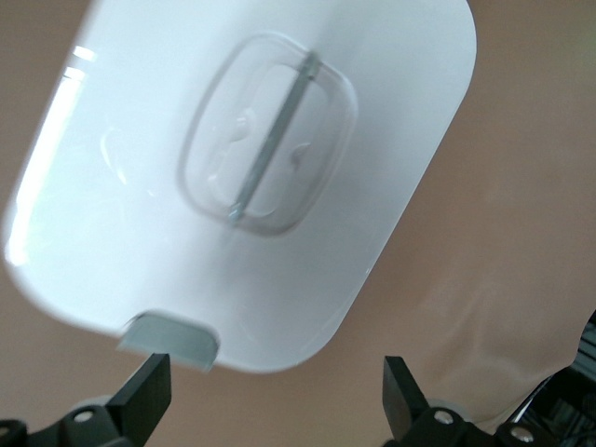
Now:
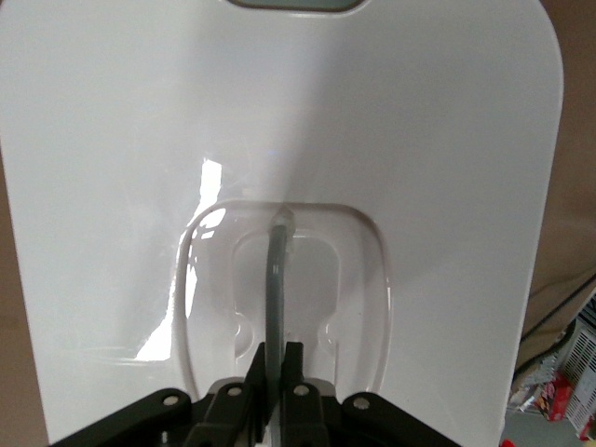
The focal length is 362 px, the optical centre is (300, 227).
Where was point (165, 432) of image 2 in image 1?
on the gripper
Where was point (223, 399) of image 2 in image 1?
on the gripper
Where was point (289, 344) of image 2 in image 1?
on the gripper
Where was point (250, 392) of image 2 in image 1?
on the gripper
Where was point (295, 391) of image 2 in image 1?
on the gripper
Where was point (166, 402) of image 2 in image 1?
on the gripper
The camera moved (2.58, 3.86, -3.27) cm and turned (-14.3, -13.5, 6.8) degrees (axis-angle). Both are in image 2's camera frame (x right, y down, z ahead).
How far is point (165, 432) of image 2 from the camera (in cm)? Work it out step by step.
Match in image 1: it moves with the camera, so can't triangulate
Estimated depth ≈ 10.3 cm
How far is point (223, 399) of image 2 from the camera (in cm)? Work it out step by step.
Match in image 1: it moves with the camera, so can't triangulate
Estimated depth ≈ 11.2 cm
